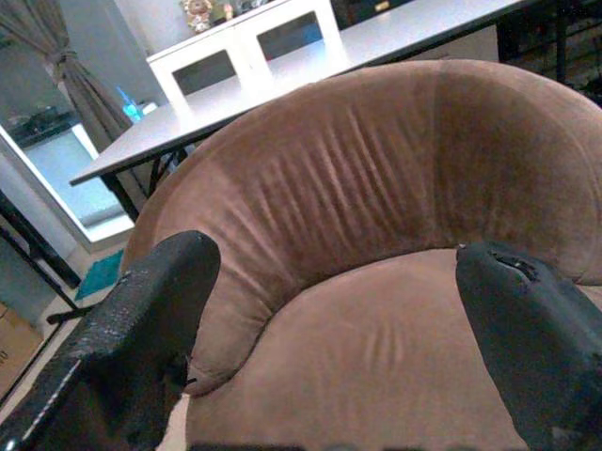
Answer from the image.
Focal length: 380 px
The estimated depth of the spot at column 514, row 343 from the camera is 0.075 m.
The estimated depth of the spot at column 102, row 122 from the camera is 1.693 m.
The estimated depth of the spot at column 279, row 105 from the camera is 0.773 m.
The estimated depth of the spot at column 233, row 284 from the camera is 0.704 m.
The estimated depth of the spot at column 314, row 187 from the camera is 0.744 m.
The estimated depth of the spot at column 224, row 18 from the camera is 1.565 m.
